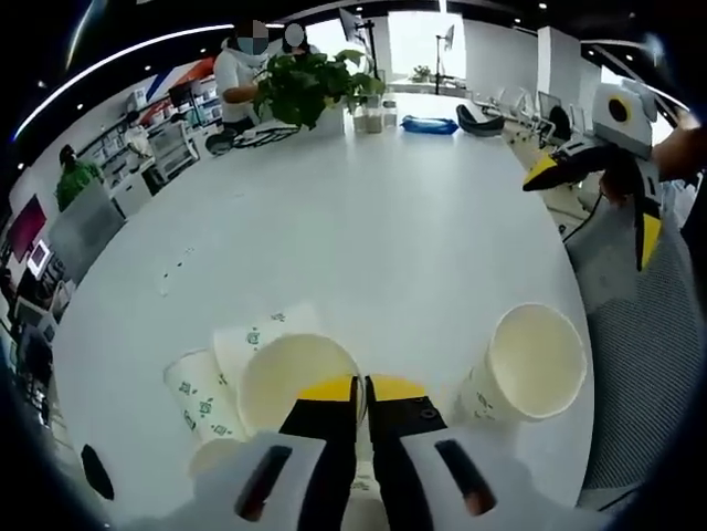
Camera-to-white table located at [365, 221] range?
I'd estimate 32.9 centimeters.
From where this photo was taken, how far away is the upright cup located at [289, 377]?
11.6 centimeters from the camera.
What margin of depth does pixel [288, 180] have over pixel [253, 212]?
By about 7.0 centimeters.
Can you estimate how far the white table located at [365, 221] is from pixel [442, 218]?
I'd say 11.3 centimeters.
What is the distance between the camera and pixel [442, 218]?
Around 32.1 centimeters.
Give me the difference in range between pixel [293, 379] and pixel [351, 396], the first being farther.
Just about 3.0 centimeters.
